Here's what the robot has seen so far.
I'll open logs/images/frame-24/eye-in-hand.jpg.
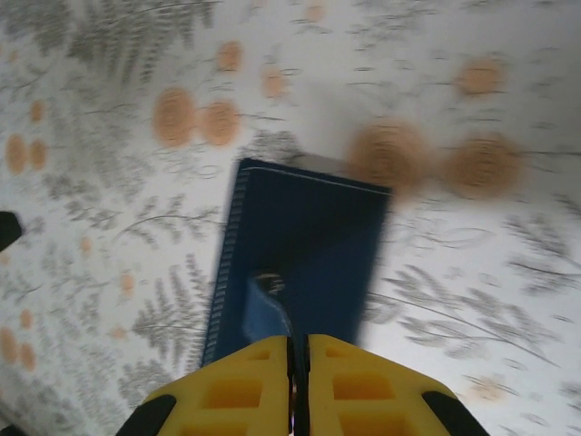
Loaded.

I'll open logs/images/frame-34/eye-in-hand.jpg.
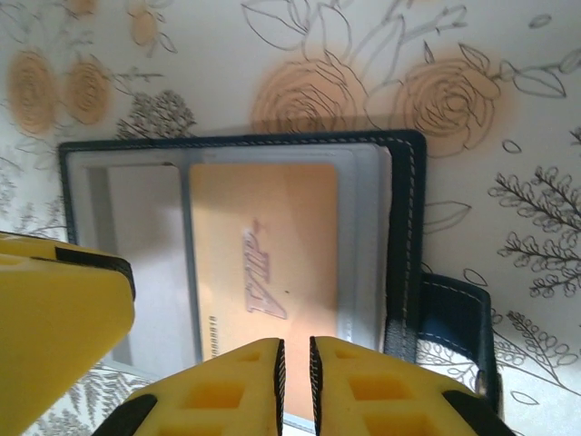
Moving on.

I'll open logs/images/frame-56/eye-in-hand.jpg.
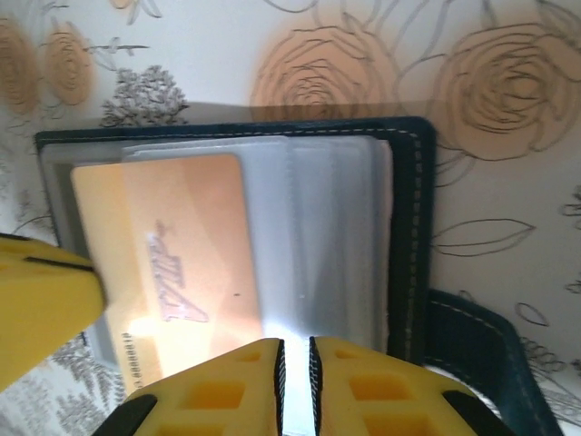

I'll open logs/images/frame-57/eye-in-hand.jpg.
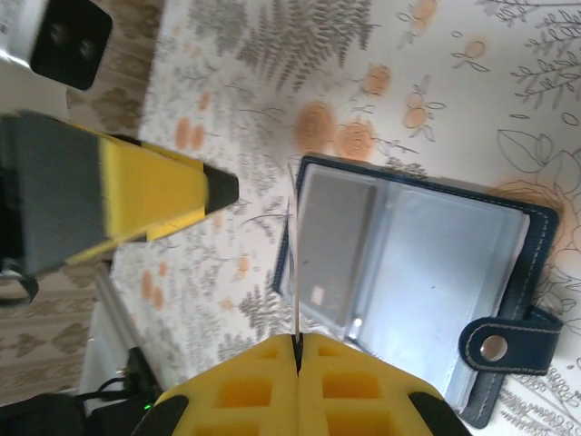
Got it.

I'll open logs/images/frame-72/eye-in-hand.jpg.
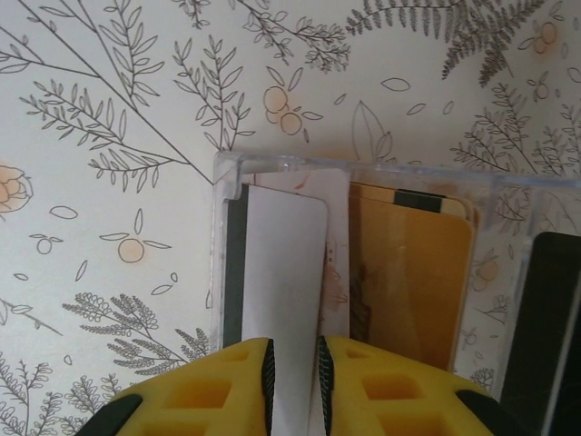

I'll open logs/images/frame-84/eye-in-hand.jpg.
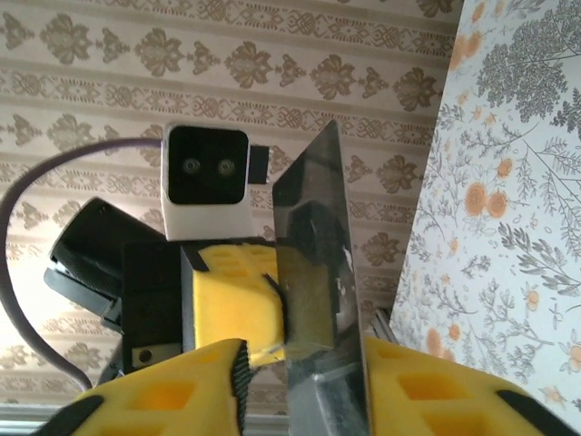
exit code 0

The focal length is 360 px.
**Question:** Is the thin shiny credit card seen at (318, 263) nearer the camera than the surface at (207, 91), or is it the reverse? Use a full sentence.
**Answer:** Between the thin shiny credit card seen at (318, 263) and the surface at (207, 91), the one closer to the camera is the thin shiny credit card seen at (318, 263).

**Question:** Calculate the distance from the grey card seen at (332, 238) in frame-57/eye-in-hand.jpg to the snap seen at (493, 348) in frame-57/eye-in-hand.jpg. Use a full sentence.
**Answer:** The Euclidean distance from the grey card seen at (332, 238) in frame-57/eye-in-hand.jpg to the snap seen at (493, 348) in frame-57/eye-in-hand.jpg measures 11.0 cm.

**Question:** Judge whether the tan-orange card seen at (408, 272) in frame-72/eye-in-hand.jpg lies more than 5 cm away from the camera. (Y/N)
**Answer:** Y.

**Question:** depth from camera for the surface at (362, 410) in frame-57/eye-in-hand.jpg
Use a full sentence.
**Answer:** The surface at (362, 410) in frame-57/eye-in-hand.jpg lies at roughly 5.8 cm from the camera.

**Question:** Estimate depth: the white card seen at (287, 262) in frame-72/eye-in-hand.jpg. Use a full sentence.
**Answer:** By my estimate, the white card seen at (287, 262) in frame-72/eye-in-hand.jpg is 9.9 cm from the camera.

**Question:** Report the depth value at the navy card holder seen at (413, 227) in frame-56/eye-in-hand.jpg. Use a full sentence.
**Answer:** The camera depth at the navy card holder seen at (413, 227) in frame-56/eye-in-hand.jpg is 8.2 cm.

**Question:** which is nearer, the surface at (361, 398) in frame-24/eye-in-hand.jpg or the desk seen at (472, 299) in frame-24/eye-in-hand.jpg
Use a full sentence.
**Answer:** Of the surface at (361, 398) in frame-24/eye-in-hand.jpg and the desk seen at (472, 299) in frame-24/eye-in-hand.jpg, the shallower in depth is the surface at (361, 398) in frame-24/eye-in-hand.jpg.

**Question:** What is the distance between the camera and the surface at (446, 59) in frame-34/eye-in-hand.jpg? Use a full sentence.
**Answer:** The distance between the camera and the surface at (446, 59) in frame-34/eye-in-hand.jpg comes out to 9.5 cm.

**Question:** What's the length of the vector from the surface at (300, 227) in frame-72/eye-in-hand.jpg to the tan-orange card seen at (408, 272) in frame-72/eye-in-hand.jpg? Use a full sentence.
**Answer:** The distance separating the surface at (300, 227) in frame-72/eye-in-hand.jpg and the tan-orange card seen at (408, 272) in frame-72/eye-in-hand.jpg is roughly 2.9 cm.

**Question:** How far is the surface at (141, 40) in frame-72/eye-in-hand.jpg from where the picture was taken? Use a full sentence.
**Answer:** The z-distance from the camera to the surface at (141, 40) in frame-72/eye-in-hand.jpg is 11.7 cm.

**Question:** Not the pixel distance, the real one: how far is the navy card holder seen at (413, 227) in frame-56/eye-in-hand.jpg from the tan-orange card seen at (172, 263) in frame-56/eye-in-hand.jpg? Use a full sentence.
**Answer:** The real-world distance between the navy card holder seen at (413, 227) in frame-56/eye-in-hand.jpg and the tan-orange card seen at (172, 263) in frame-56/eye-in-hand.jpg is approximately 6.5 cm.

